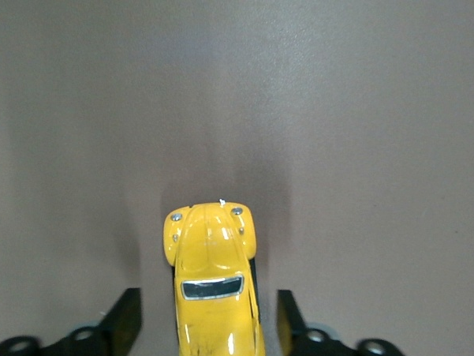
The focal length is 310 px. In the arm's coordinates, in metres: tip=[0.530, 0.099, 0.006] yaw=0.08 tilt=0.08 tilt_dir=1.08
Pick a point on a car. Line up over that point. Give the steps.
Car: pixel (214, 296)
Going straight down, the gripper lands at: (211, 301)
Offset right in the picture ≈ 0.002 m
Offset up in the picture ≈ 0.013 m
Picture right, in the arm's axes = (cos(yaw), sin(yaw)) = (cos(0.08), sin(0.08)) = (0.997, 0.080)
Picture up, in the arm's axes = (-sin(yaw), cos(yaw)) = (-0.080, 0.997)
Move = offset right * picture right + offset up * picture up = 0.002 * (0.997, 0.080) + 0.013 * (-0.080, 0.997) = (0.001, 0.013) m
Goal = tip + move = (0.530, 0.099) + (0.001, 0.013) = (0.531, 0.112) m
Distance to move = sqrt(0.001^2 + 0.013^2) = 0.013 m
Lined up already (within 0.02 m)? 0.013 < 0.02, so yes
